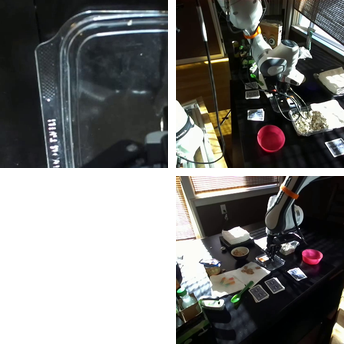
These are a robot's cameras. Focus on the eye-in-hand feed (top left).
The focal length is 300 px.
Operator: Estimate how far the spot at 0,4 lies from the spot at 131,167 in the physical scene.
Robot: It's about 0.122 m.
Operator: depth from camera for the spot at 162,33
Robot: The camera is 0.179 m from the spot at 162,33.
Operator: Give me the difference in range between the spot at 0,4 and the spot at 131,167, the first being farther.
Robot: The spot at 0,4 sits 0.072 m further back.
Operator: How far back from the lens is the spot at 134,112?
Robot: About 0.197 m from the camera.
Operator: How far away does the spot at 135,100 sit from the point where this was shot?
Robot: Looks like 0.195 m.
